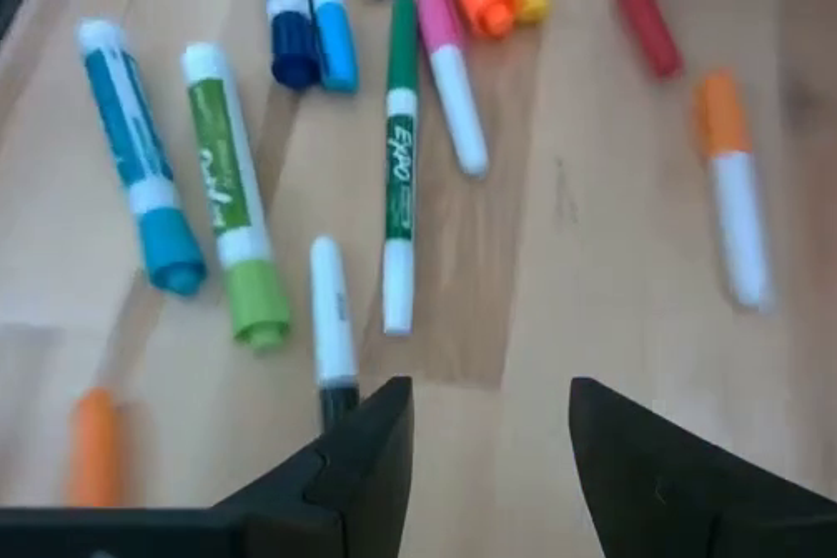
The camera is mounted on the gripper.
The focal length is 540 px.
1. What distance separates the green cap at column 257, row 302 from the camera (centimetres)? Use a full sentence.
The camera sees the green cap at column 257, row 302 at a depth of 16.5 cm.
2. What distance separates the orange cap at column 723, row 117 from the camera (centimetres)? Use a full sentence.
The camera sees the orange cap at column 723, row 117 at a depth of 18.1 cm.
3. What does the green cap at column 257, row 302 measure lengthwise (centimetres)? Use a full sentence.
End to end, the green cap at column 257, row 302 spans about 2.8 cm.
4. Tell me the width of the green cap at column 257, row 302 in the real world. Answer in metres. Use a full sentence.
To grasp the green cap at column 257, row 302, the gripper must open about 0.016 m.
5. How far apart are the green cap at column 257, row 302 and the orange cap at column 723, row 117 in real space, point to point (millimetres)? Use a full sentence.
Going straight from the green cap at column 257, row 302 to the orange cap at column 723, row 117 covers 165 mm.
